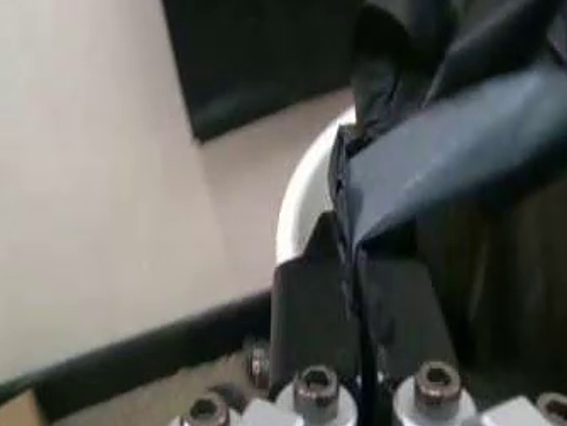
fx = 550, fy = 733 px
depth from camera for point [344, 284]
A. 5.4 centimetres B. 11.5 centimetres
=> B. 11.5 centimetres
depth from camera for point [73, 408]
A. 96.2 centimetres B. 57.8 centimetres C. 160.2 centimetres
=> B. 57.8 centimetres
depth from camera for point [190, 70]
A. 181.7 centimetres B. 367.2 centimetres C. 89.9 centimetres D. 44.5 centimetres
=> D. 44.5 centimetres
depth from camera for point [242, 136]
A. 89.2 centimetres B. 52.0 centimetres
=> B. 52.0 centimetres
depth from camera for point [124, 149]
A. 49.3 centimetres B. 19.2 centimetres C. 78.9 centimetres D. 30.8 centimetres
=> A. 49.3 centimetres
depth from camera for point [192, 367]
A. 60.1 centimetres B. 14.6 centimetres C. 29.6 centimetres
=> A. 60.1 centimetres
